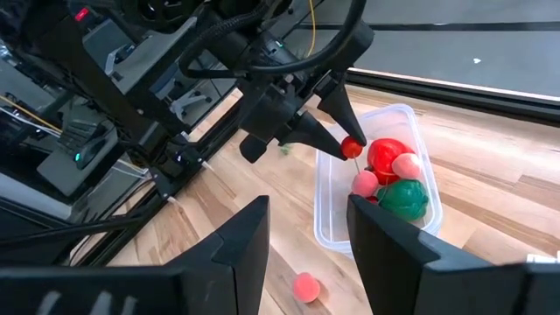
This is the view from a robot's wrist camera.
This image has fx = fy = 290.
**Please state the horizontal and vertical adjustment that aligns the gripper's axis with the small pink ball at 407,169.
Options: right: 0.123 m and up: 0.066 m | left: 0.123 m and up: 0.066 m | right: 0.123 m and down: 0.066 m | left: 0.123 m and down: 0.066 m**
right: 0.123 m and down: 0.066 m

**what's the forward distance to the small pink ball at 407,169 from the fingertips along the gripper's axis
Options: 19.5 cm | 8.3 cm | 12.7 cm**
19.5 cm

